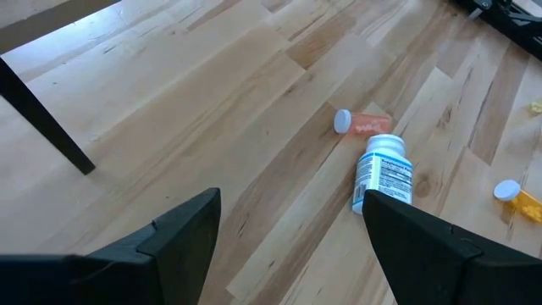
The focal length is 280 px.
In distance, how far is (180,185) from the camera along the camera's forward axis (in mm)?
251

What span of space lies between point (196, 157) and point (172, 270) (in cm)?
21.0

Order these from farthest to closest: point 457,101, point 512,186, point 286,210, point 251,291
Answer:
1. point 457,101
2. point 512,186
3. point 286,210
4. point 251,291

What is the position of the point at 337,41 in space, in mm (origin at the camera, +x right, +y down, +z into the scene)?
(91, -160, 385)

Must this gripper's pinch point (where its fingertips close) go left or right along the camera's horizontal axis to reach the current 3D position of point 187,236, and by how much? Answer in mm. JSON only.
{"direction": "left", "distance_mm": 32}

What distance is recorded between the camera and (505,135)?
389 mm

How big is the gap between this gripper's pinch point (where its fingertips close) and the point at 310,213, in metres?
0.17

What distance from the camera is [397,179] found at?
0.874 feet

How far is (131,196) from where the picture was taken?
23.7cm

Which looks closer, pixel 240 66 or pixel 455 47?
pixel 240 66

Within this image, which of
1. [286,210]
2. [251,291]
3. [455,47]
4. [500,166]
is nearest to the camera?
[251,291]

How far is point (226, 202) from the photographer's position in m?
0.26

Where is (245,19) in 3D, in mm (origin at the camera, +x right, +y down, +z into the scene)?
(-36, -178, 359)

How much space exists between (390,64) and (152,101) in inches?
12.68

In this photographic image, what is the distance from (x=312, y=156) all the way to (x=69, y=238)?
230 mm

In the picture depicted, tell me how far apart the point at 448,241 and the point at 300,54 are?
328 millimetres

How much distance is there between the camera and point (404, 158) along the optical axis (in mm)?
279

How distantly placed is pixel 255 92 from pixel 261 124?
4.2 centimetres

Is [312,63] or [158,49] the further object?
[312,63]

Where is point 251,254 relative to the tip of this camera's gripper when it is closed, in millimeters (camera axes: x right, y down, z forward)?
(-29, 69, 132)

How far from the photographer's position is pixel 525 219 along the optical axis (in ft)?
1.10

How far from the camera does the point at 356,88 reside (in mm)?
356

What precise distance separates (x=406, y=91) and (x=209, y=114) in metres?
0.27

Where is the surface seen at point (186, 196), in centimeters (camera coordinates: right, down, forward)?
(-7.8, 3.8, 24.8)

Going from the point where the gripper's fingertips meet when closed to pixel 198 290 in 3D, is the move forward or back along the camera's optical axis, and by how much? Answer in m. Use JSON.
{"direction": "back", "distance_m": 0.026}

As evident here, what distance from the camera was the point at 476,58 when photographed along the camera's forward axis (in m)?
0.45

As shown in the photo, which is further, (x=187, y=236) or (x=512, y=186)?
(x=512, y=186)
